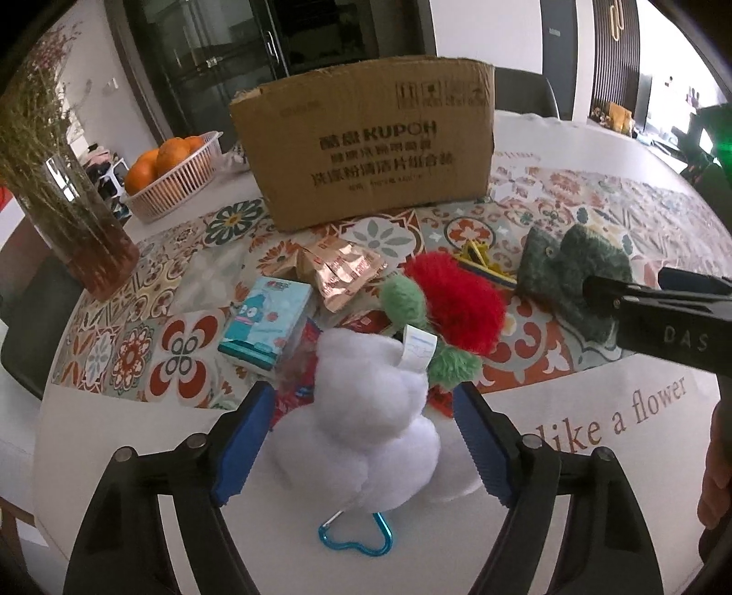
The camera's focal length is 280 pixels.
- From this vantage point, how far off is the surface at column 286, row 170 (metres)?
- Around 0.224m.
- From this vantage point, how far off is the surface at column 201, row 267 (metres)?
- Around 0.292m.
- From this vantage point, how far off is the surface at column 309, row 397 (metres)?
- Around 0.153m.
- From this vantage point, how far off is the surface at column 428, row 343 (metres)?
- Around 0.121m.
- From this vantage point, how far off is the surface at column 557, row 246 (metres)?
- Around 0.190m.
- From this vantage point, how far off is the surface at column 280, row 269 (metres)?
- Around 0.220m.
